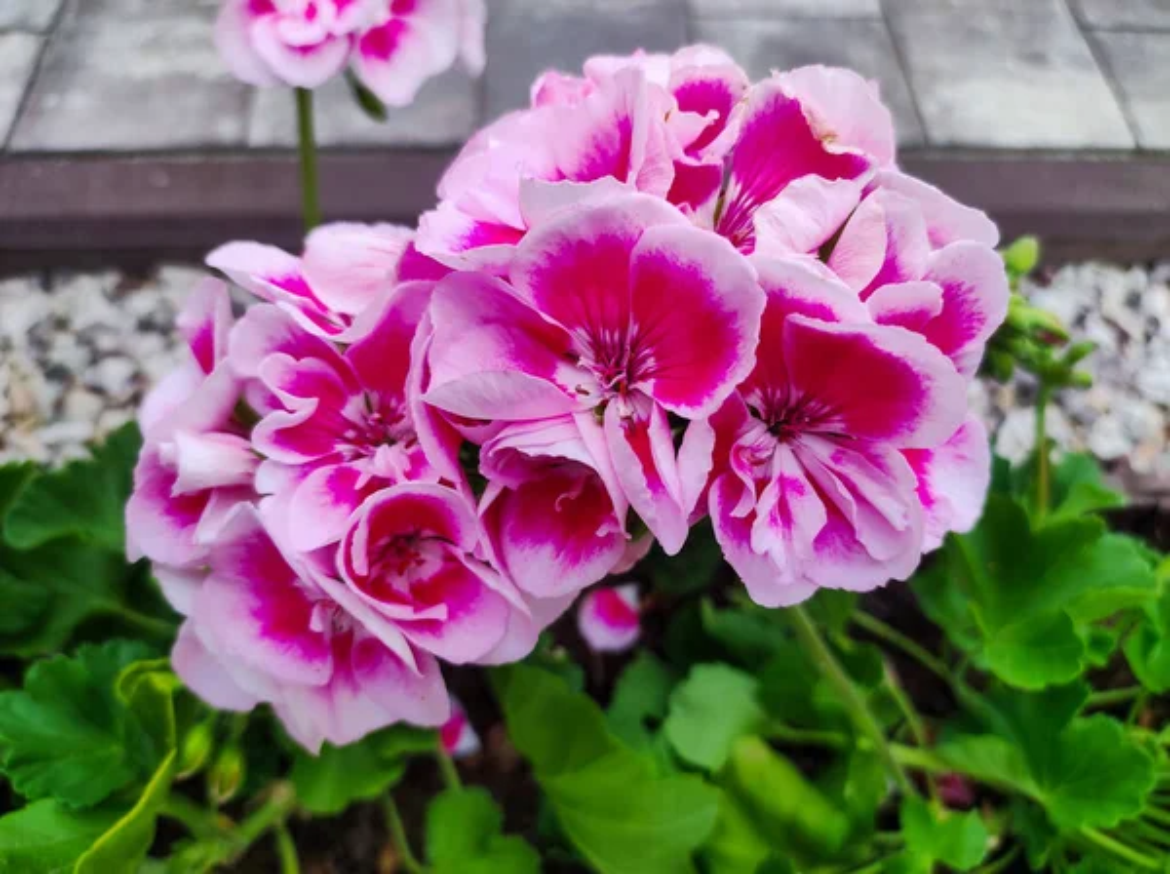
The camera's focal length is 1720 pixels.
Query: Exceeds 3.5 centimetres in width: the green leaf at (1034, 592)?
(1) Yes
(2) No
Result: (1)
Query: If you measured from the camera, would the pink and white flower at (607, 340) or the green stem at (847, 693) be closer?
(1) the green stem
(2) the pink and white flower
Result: (2)
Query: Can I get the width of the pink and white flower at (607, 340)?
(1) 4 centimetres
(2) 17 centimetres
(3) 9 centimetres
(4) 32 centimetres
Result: (1)
